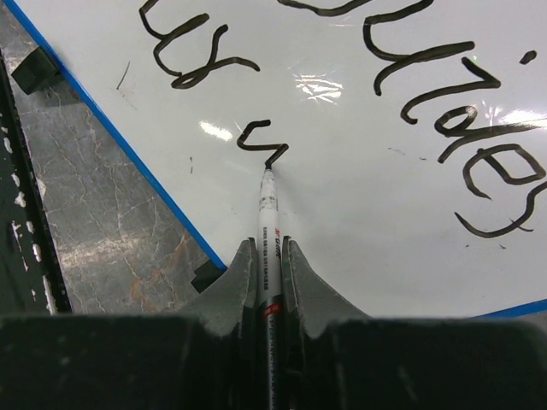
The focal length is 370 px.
Check whether the distance from the camera to the fresh short stroke located at column 261, row 147 is below 40 centimeters. Write 1 for yes and 0 for no.
Answer:
1
Give me the range from the camera to pixel column 515, row 107. Answer in centimeters. Roughly is fine. Just the number.
Answer:
14
I'd like the distance from the camera to the letters located at column 480, row 154. Answer in centimeters. Roughly is fine. Just the number.
Answer:
16
Determine the distance from the white marker located at column 265, row 231 to the letters located at column 480, row 154. Answer in centimeters. Roughly is fine. Just the number.
Answer:
10
What's the distance to the white marker located at column 265, row 231 from the camera position in centimeters? Roughly is fine. Just the number.
Answer:
14
For this image, determine the depth of pixel column 184, row 40. Answer in centimeters. Roughly is fine. Just the number.
Answer:
17
Tell me how far into the scene pixel column 270, row 50 sits, measured from the camera. Answer in centimeters. Roughly is fine. Just the number.
Answer:
16
How far is it from the fresh short stroke located at column 261, row 147 over to pixel column 239, row 188 in centimeters? Roughly is fine. Just the number.
Answer:
3
